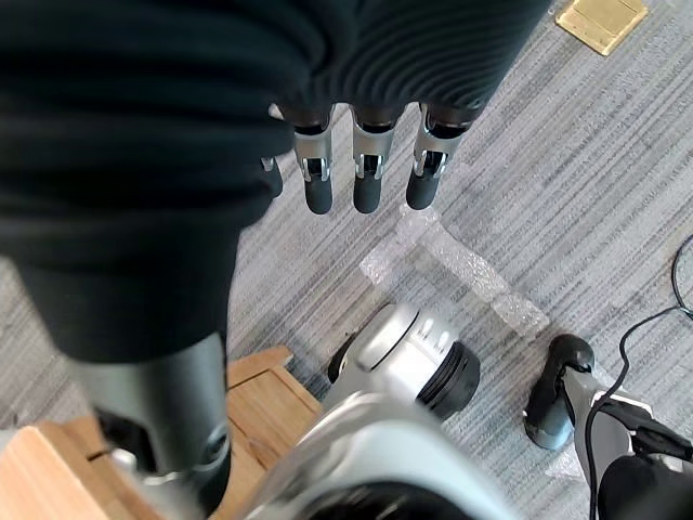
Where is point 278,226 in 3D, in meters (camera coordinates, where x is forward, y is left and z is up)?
(0.661, 0.119, 0.093)

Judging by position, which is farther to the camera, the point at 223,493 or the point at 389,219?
the point at 389,219

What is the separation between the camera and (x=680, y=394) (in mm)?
562

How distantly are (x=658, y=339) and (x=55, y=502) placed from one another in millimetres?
829

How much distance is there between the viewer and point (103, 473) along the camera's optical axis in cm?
21.9

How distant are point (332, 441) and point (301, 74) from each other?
0.14m

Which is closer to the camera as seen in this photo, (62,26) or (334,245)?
(62,26)

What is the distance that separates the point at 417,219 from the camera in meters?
0.62

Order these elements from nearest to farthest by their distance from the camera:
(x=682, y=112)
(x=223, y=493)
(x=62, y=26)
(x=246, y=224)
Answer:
(x=62, y=26)
(x=246, y=224)
(x=223, y=493)
(x=682, y=112)

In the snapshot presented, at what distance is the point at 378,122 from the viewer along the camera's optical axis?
5.28 inches

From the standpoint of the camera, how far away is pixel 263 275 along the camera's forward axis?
2.165ft

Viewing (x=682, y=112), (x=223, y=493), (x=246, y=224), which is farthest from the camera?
(x=682, y=112)

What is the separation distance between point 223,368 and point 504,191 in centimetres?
65.2

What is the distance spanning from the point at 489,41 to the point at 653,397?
77.8cm

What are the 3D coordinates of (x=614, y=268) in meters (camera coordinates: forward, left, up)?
(0.580, -0.493, 0.008)

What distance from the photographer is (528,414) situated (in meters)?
0.59

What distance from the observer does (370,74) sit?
0.07 meters

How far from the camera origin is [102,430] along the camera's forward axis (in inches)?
2.61

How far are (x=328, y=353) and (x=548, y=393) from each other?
39.6cm

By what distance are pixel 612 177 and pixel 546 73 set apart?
226 millimetres

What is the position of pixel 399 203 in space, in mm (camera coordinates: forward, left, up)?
(632, -118, 135)

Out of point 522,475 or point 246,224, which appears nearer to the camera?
point 246,224

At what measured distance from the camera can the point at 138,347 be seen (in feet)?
0.19
